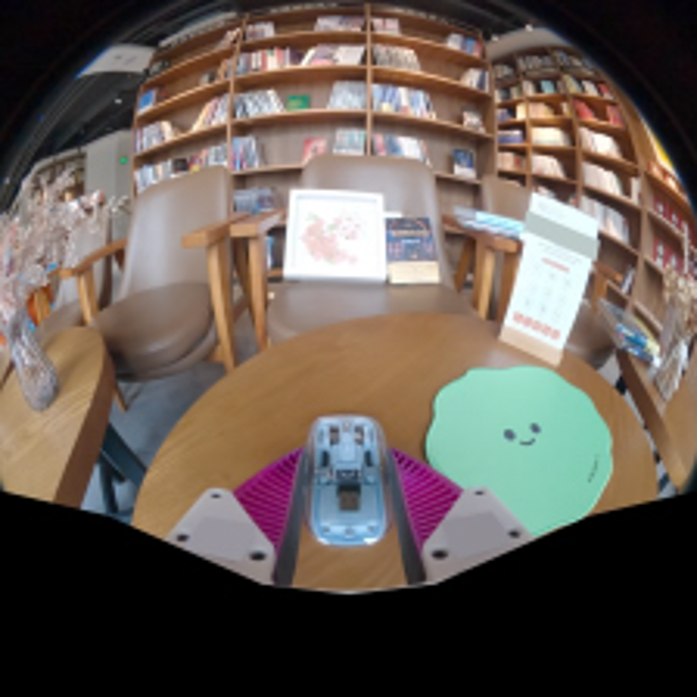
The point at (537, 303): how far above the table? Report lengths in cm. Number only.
7.1
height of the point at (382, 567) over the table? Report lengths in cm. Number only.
0.0
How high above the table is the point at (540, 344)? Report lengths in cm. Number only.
1.6
